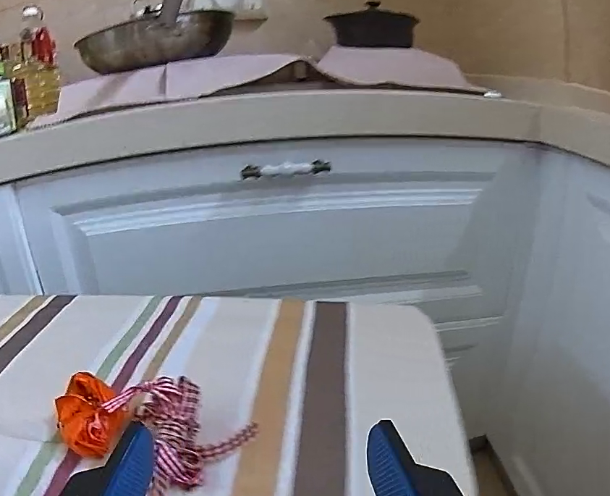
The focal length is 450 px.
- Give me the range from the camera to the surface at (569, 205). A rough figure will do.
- Roughly 60 cm from the viewpoint.
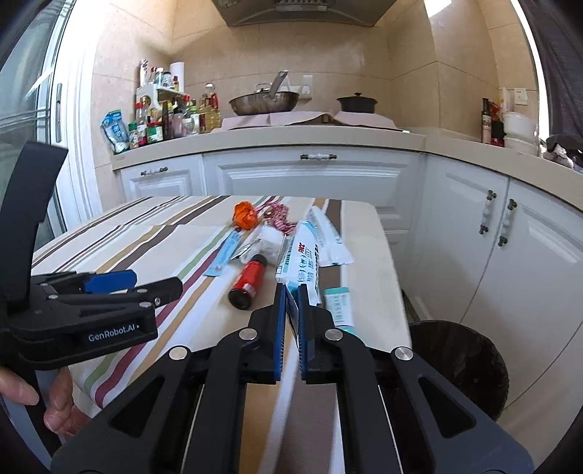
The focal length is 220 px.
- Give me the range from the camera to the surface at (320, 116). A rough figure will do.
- Roughly 69 cm from the viewpoint.
